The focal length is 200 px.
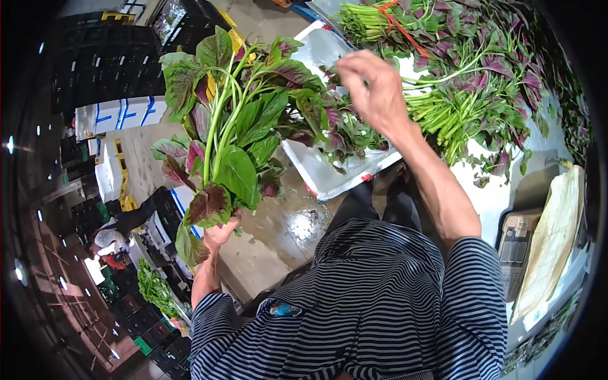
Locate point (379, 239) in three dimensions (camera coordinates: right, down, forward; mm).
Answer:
(169, 100, 384)

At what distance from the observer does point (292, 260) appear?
1.740 meters

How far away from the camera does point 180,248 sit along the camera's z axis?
26.8cm

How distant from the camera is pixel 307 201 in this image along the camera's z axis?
1472 mm

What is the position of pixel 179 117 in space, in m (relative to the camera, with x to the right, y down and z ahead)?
(-0.163, -0.102, 0.216)

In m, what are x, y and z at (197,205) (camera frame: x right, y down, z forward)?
(-0.124, 0.015, 0.217)

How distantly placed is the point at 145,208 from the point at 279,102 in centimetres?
235.5

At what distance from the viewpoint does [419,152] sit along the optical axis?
212 mm

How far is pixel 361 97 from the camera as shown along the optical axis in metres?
0.206

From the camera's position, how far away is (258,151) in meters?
0.269

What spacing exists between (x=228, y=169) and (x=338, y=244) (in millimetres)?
297

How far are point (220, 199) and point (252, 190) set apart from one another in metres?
0.048

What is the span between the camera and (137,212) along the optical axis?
7.005ft

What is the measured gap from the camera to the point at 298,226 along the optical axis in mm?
1559

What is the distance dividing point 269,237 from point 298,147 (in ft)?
3.718

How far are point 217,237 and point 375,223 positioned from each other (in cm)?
34.0

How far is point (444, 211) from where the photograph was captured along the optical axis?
22.2 cm
